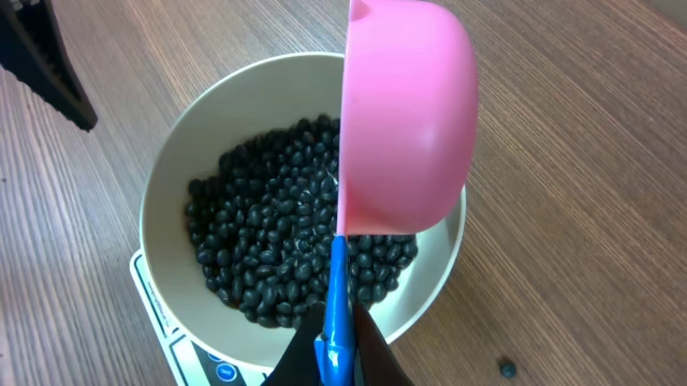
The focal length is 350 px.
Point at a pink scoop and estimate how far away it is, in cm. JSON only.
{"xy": [409, 105], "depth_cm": 8.9}
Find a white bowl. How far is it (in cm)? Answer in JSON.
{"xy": [284, 89], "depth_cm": 21.6}
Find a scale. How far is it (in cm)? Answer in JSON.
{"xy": [199, 369], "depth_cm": 23.9}
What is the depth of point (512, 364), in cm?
22.6
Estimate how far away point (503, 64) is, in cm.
29.4
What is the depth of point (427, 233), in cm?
20.0
